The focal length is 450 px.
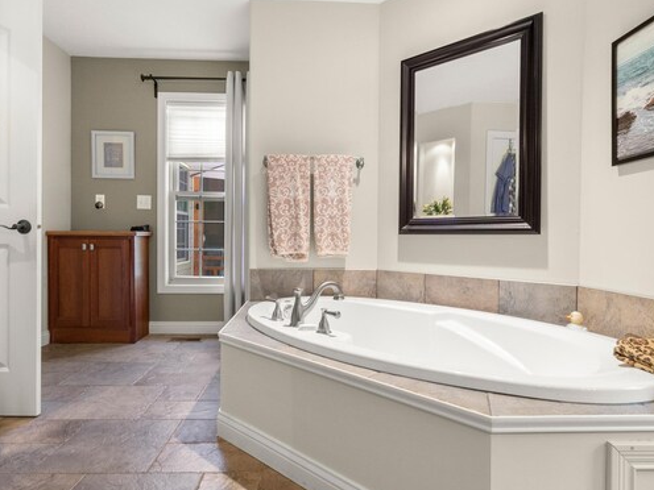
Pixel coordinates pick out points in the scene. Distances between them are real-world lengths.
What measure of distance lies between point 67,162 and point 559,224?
379 cm

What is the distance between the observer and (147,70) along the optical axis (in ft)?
13.0

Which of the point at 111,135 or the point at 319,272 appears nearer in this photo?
the point at 319,272

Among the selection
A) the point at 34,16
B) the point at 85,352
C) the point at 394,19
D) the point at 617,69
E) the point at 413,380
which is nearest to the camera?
the point at 413,380

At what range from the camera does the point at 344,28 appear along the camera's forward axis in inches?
113

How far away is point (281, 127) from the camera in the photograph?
2831 mm

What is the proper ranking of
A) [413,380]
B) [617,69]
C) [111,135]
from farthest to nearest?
[111,135], [617,69], [413,380]

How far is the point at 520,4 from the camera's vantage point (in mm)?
2252

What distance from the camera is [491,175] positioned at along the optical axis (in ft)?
7.65

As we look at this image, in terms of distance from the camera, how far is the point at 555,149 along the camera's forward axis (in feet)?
6.94

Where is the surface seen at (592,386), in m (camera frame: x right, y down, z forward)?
(0.66, 0.36, 1.15)

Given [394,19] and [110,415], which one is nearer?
[110,415]

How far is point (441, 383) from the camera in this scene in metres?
1.29

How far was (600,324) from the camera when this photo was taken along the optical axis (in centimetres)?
186

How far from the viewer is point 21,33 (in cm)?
212

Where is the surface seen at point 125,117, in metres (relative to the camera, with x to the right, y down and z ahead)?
(-1.77, -1.12, 3.95)

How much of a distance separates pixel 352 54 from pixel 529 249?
160 cm

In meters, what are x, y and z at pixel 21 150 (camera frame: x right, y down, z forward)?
(-1.47, -0.45, 2.13)

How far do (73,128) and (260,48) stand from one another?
2.11 m

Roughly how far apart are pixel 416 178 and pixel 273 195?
847 mm

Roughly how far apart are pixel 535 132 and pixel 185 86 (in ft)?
9.82

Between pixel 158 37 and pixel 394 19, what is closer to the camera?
pixel 394 19

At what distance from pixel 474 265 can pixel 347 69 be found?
1.44 metres
